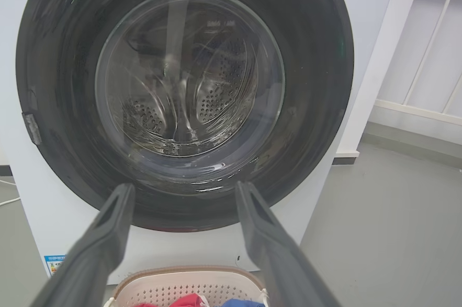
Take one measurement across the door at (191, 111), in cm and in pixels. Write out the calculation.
Physical span ~ 48.4 cm
Endpoints: (22, 111), (344, 111)
Span in the image = 344 - 22 = 322 px
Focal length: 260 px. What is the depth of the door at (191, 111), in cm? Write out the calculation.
Distance = focal length * physical span / span in the image = 260 * 48.4 / 322 = 39.1 cm
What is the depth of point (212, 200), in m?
0.483
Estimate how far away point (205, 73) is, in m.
0.434
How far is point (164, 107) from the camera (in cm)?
45.9
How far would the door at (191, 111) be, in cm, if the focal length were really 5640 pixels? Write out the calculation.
Distance = focal length * physical span / span in the image = 5640 * 48.4 / 322 = 847.8 cm
